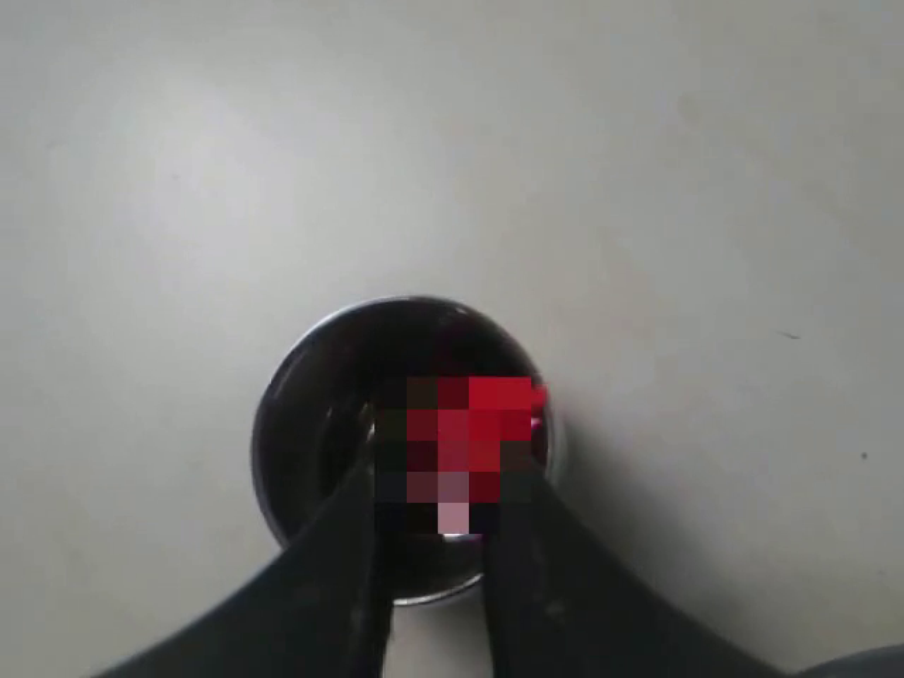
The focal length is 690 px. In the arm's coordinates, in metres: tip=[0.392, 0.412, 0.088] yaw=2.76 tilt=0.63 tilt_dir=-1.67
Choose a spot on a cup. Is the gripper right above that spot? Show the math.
Cup: at (287, 425)
Spot straight below the gripper: (505, 493)
Gap right in the picture ≈ -0.046 m
Gap up in the picture ≈ 0.015 m
Picture right, in the arm's axes = (cos(yaw), sin(yaw)) = (cos(2.76), sin(2.76)) = (-0.928, 0.372)
Picture up, in the arm's axes = (-sin(yaw), cos(yaw)) = (-0.372, -0.928)
Move = gap right × picture right + gap up × picture up = -0.046 × (-0.928, 0.372) + 0.015 × (-0.372, -0.928) = (0.037, -0.031) m
Goal = tip + move = (0.392, 0.412) + (0.037, -0.031) = (0.429, 0.381) m
Length of the move = √(0.037² + (-0.031)²) = 0.048 m
Lined up (within 0.02 m)? 0.048 ≥ 0.02, so no
